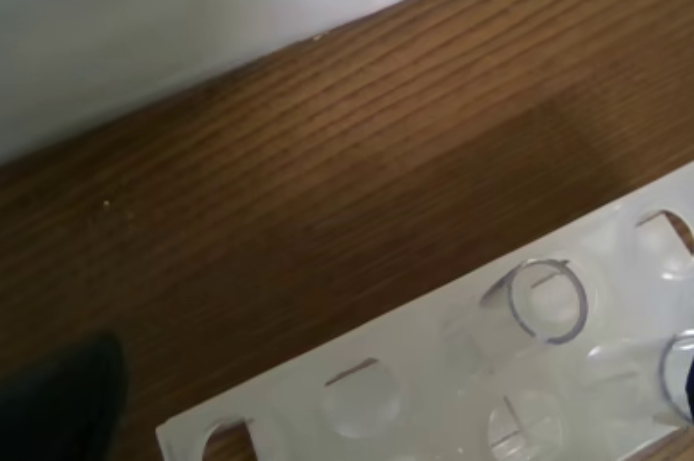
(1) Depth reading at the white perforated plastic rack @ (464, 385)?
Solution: 0.141 m
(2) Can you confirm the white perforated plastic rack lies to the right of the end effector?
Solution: Yes
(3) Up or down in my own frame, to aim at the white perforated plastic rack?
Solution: Down
